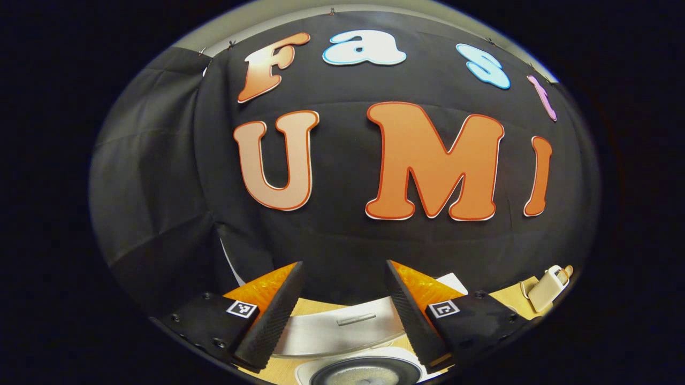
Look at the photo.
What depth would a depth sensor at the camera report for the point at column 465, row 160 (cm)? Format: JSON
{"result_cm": 32.1}
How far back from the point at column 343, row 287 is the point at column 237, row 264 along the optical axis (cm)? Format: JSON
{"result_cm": 14.1}
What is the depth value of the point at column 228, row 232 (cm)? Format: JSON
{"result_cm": 57.1}
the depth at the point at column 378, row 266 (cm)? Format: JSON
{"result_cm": 42.6}
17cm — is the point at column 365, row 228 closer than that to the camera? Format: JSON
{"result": false}
